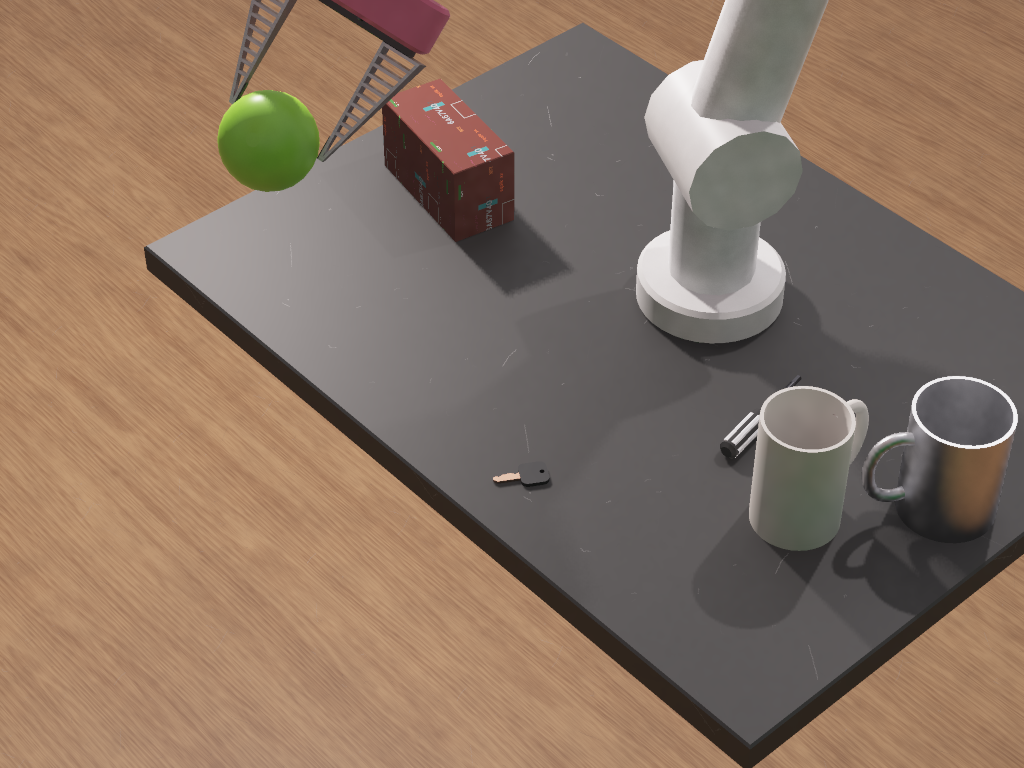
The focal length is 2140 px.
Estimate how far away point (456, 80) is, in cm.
367.8
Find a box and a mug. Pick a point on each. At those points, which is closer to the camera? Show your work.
Box: pixel (448, 160), depth ~ 188.7 cm
Mug: pixel (945, 472), depth ~ 161.1 cm
Compare the depths: 161.1 < 188.7
Closer to the camera: mug
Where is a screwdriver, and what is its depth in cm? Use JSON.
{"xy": [745, 431], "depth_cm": 172.6}
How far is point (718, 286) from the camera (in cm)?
181.4
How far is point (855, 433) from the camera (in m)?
1.675
